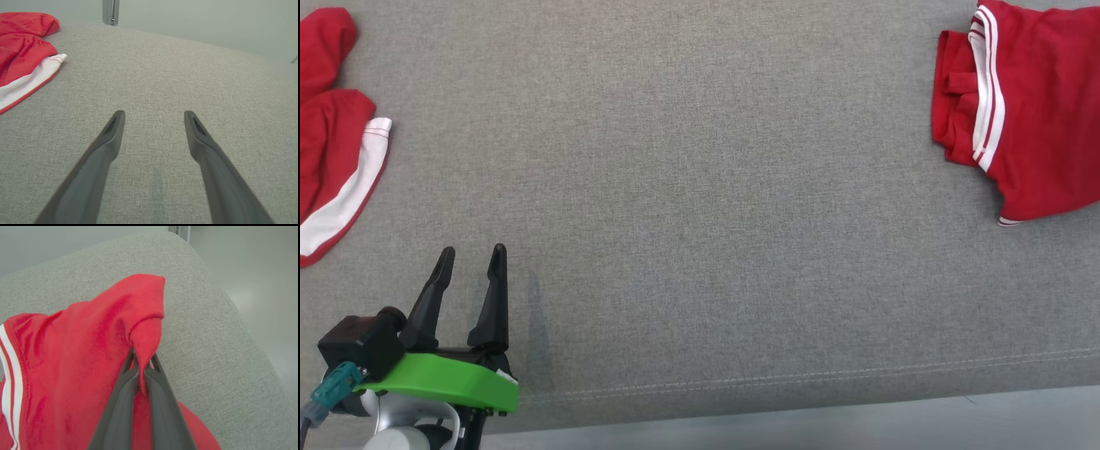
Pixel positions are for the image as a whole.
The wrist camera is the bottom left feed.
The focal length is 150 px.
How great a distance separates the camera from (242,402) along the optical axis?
6.95 inches

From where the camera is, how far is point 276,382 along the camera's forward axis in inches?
7.36

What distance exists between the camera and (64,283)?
0.196 m

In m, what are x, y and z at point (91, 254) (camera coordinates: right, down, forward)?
(-0.087, -0.128, 0.224)

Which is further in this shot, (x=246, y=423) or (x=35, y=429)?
(x=246, y=423)

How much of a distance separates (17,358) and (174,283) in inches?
8.27

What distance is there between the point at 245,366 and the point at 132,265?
0.202m

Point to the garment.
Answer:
(77, 350)

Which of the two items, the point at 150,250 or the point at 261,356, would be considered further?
the point at 150,250

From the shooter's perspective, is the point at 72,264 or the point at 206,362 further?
the point at 72,264

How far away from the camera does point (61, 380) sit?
13.0 cm

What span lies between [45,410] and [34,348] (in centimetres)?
6.0

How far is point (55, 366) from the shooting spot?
140 mm

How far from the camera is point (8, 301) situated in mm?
178

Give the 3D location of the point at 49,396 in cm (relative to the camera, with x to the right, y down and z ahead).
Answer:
(-9.4, 5.5, 13.6)

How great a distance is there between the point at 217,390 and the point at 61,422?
15.9 cm

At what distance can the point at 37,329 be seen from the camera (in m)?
0.146

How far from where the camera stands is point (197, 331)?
200mm
